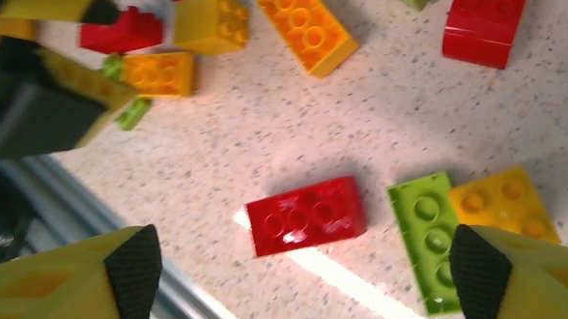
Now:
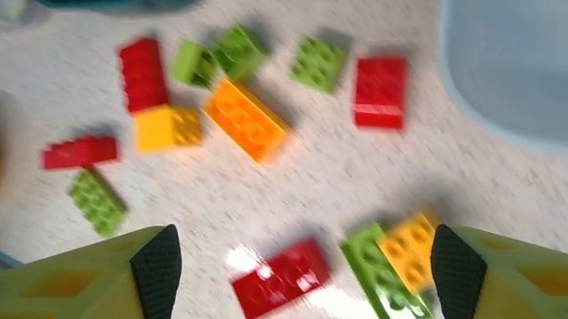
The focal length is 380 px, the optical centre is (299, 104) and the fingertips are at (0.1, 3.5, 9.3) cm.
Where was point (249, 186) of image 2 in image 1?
[289, 103]
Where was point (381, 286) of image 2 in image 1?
[429, 253]
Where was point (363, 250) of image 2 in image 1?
[416, 205]
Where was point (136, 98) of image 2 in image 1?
out of view
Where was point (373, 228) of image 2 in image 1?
[436, 179]
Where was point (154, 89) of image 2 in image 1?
out of view
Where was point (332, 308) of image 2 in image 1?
[361, 267]
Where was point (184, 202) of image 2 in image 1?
[211, 109]
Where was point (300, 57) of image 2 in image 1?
out of view
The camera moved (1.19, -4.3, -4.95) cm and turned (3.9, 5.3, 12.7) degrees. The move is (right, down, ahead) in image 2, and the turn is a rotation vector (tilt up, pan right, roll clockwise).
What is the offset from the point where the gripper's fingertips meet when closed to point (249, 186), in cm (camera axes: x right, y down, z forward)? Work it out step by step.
In image 1: (289, 103)
Lens distortion: small
With the camera's turn undone = (289, 103) rotated by (-3.9, -5.3, -12.7) degrees = (257, 135)
Parallax in y = 135 − 186 = -51 px
Pixels from centre = 135 − 104 = 31 px
Depth = (focal length × move down − pixels from centre × move ahead) / parallax = (380 × (-4.3) − 31 × (-4.95)) / (-51) = (-1634 − (-153.45)) / (-51) = -1480.55 / (-51) = 29.0 cm
Right of the camera = (x − centre x) × depth / focal length = (249 − 299) × 29.0 / 380 = -3.8 cm
Down from the camera = (y − centre y) × depth / focal length = (186 − 104) × 29.0 / 380 = 6.3 cm
Offset = (right, down, depth) − fingertips = (-3.8, 6.3, 29.0) − (0.1, 3.5, 9.3) = (-3.9, 2.8, 19.7) cm
Between the fingers? no
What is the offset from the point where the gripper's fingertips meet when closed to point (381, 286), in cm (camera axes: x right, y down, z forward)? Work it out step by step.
In image 1: (429, 253)
Lens distortion: small
With the camera's turn undone = (429, 253) rotated by (-3.9, -5.3, -12.7) degrees = (426, 250)
Parallax in x = 426 − 381 = 45 px
Pixels from centre = 426 − 299 = 127 px
Depth = (focal length × move right − pixels from centre × move ahead) / parallax = (380 × 1.19 − 127 × (-4.95)) / 45 = (452.2 − (-628.65)) / 45 = 1080.85 / 45 = 24.0 cm
Right of the camera = (x − centre x) × depth / focal length = (381 − 299) × 24.0 / 380 = 5.2 cm
Down from the camera = (y − centre y) × depth / focal length = (286 − 104) × 24.0 / 380 = 11.5 cm
Offset = (right, down, depth) − fingertips = (5.2, 11.5, 24.0) − (0.1, 3.5, 9.3) = (5.1, 8.0, 14.7) cm
Between the fingers? no
